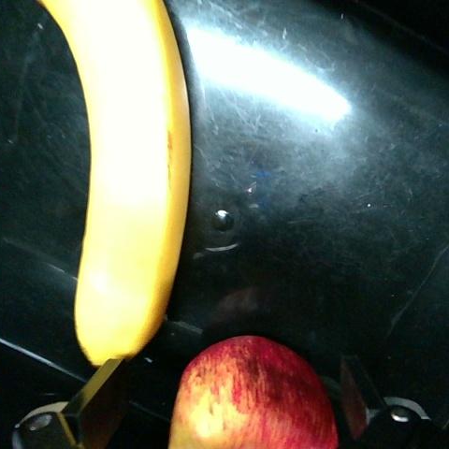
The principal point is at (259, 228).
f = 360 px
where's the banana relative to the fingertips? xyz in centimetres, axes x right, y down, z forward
-3.6, -12.5, -4.4
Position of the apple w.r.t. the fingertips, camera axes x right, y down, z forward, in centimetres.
0.7, -0.1, -3.3
